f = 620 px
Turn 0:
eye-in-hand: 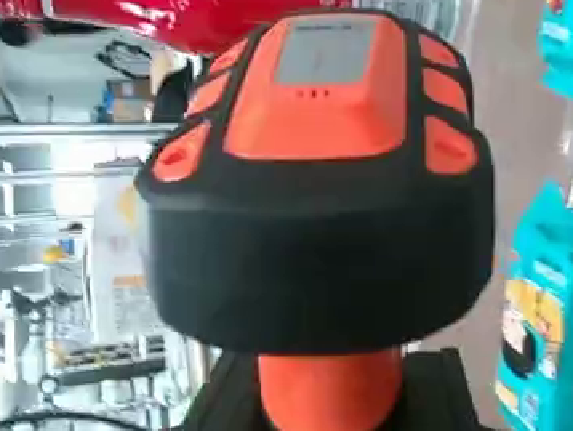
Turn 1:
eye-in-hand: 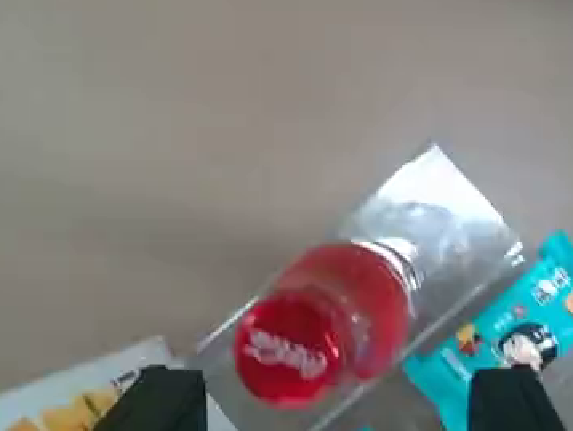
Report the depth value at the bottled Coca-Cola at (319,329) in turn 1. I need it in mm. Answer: 152
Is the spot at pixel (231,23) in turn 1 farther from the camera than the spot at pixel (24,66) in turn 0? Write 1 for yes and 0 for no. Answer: 0
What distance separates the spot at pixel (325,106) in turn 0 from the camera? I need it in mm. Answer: 93
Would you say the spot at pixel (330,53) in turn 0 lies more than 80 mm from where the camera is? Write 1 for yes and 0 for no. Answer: 1
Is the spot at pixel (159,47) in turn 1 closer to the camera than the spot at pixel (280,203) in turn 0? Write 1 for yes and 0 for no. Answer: 0
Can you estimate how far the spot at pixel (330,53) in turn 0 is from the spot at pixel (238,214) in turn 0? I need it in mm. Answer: 43
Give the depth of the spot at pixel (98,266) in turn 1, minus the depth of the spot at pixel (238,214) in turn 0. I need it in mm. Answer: 455
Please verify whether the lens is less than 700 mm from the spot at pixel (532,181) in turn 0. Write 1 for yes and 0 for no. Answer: 1
